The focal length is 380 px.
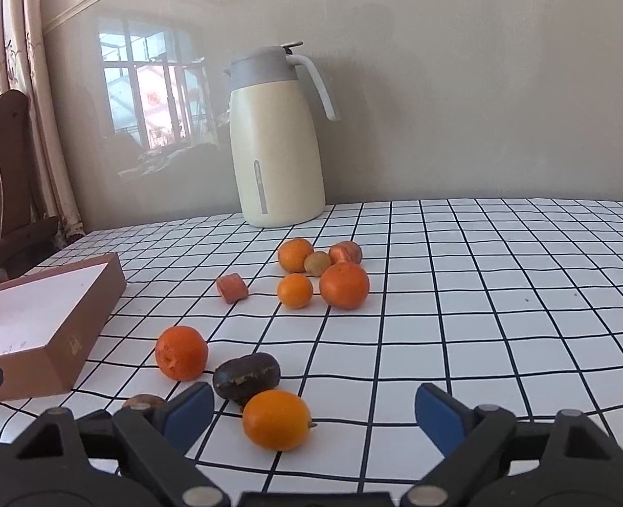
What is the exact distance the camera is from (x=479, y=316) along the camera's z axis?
27.9cm

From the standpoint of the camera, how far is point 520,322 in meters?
0.261

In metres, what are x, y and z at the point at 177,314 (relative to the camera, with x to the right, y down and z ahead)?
(-0.131, 0.057, 0.353)

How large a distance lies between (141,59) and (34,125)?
0.318 meters

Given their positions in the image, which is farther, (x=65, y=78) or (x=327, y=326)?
(x=65, y=78)

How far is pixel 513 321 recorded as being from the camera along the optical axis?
0.866 ft

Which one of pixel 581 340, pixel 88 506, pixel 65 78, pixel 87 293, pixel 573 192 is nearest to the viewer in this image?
pixel 88 506

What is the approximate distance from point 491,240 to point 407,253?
0.352 ft

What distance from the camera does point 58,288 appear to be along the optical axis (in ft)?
1.367

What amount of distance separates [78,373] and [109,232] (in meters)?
0.532

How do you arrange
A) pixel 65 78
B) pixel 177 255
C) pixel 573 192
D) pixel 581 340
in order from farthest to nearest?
1. pixel 65 78
2. pixel 573 192
3. pixel 177 255
4. pixel 581 340

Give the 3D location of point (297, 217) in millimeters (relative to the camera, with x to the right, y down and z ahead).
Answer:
(-20, -52, 557)

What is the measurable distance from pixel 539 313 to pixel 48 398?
41.0 centimetres

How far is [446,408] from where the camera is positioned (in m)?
0.102

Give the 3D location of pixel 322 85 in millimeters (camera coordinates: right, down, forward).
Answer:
(14, -235, 496)

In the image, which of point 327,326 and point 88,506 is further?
point 327,326

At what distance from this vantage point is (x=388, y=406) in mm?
207

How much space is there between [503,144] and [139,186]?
0.704 metres

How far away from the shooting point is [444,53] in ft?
1.761

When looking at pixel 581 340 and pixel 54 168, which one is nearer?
pixel 581 340

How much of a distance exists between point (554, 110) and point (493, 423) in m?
0.644

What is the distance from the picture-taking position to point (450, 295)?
31.5 cm

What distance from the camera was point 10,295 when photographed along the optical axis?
405mm
